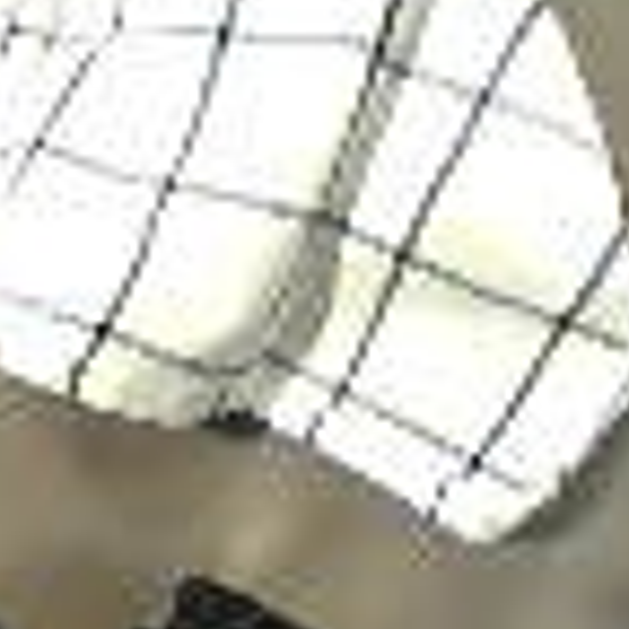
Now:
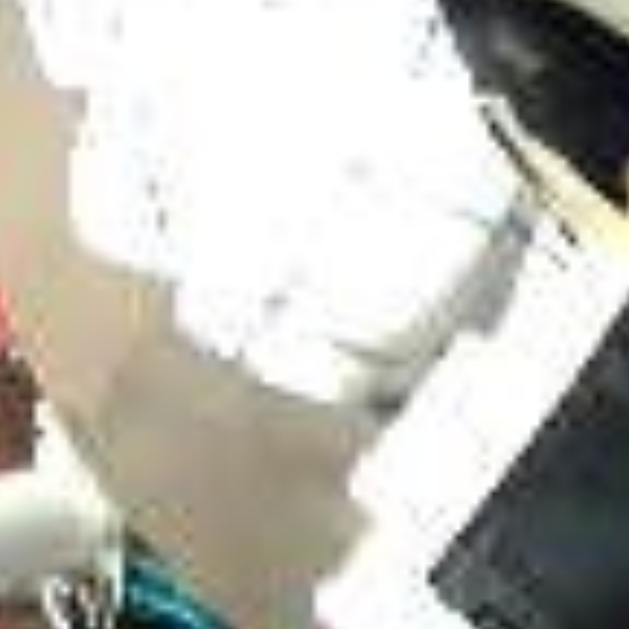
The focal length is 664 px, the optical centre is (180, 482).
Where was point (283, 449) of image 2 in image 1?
[127, 489]
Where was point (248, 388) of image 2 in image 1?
[77, 433]
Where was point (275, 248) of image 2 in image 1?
[91, 272]
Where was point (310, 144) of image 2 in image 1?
[111, 162]
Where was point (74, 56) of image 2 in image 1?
out of view
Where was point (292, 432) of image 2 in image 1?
[133, 469]
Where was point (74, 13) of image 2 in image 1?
out of view
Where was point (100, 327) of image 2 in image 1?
out of view
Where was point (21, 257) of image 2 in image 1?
out of view
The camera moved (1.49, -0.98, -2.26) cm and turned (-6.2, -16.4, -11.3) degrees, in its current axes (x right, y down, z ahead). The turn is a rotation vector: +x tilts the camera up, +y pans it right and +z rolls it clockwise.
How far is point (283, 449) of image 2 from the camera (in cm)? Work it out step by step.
Match in image 1: (127, 489)
Lens distortion: small
Without the rotation = (127, 489) rotated by (6.2, 16.4, 11.3) degrees = (325, 425)
Disparity in x = 325 - 283 = 42 px
Pixels from centre = 325 - 180 = 145 px
Depth = (focal length * move right - pixels from centre * move ahead) / disparity = (664 * 1.49 - 145 * (-2.26)) / 42 = (989.36 - (-327.7)) / 42 = 1317.06 / 42 = 31.4 cm
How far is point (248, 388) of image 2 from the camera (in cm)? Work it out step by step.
Match in image 1: (77, 433)
Lens distortion: small
Without the rotation = (77, 433) rotated by (6.2, 16.4, 11.3) degrees = (286, 359)
Disparity in x = 286 - 248 = 38 px
Pixels from centre = 286 - 180 = 106 px
Depth = (focal length * move right - pixels from centre * move ahead) / disparity = (664 * 1.49 - 106 * (-2.26)) / 38 = (989.36 - (-239.56)) / 38 = 1228.92 / 38 = 32.3 cm
